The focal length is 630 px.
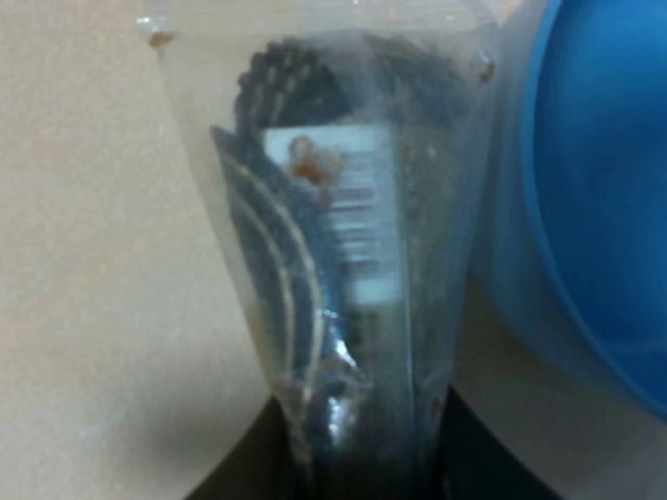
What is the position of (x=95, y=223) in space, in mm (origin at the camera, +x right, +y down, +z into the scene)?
(-49, -5, 132)

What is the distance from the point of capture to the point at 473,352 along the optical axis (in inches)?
6.10

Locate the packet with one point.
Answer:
[344, 230]

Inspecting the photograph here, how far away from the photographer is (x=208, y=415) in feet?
0.444

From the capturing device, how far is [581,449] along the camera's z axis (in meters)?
0.160

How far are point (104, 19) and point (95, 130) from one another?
2.4cm

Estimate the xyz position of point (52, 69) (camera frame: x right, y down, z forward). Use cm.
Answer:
(-5.8, -3.7, 13.4)

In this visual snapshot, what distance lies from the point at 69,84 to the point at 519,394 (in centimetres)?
12.5

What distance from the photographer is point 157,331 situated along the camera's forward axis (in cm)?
13.4

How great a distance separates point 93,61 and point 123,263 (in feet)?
0.141

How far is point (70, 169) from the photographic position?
0.132m

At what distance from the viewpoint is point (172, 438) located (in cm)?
13.3

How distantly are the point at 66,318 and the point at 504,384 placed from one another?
0.335 feet

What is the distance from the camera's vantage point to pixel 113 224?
0.133 m

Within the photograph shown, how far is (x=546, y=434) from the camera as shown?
6.23 inches

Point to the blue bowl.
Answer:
[604,199]
